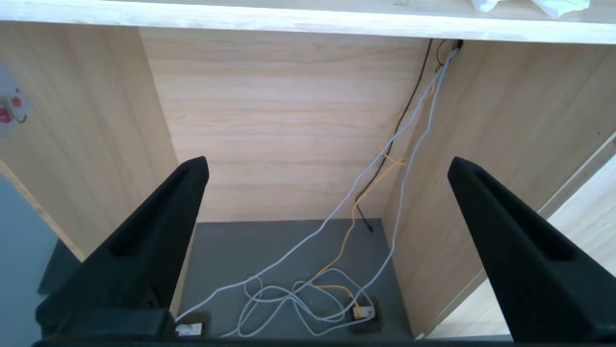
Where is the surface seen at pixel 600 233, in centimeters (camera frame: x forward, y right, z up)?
(58.7, 51.5, -7.7)

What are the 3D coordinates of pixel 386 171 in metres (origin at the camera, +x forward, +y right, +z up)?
(1.129, 0.267, 0.058)

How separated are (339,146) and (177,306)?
0.743 m

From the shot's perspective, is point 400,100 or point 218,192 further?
point 218,192

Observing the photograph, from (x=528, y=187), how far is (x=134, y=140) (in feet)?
2.629

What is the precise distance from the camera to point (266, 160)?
105.6cm

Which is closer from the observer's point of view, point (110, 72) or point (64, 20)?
point (64, 20)

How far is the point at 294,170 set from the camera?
1.096 m

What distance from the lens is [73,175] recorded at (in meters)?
0.522

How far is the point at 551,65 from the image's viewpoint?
537 millimetres

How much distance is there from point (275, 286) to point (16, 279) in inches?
33.75

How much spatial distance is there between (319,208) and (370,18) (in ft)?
3.307

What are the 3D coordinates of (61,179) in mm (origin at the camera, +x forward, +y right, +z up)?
(497, -379, 15)

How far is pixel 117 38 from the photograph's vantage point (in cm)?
65.9

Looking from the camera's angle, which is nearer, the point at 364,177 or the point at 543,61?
the point at 543,61

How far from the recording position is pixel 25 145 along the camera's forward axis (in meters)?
0.432

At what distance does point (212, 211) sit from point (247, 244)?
181 mm

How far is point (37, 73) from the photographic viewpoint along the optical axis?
0.445 meters

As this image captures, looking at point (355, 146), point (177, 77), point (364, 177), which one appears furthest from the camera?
point (364, 177)

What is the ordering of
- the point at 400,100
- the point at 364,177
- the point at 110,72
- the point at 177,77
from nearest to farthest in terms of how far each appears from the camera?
1. the point at 110,72
2. the point at 177,77
3. the point at 400,100
4. the point at 364,177

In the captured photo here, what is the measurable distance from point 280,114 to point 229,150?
8.21 inches

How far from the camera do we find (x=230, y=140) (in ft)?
3.230

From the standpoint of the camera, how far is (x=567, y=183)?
51.2cm
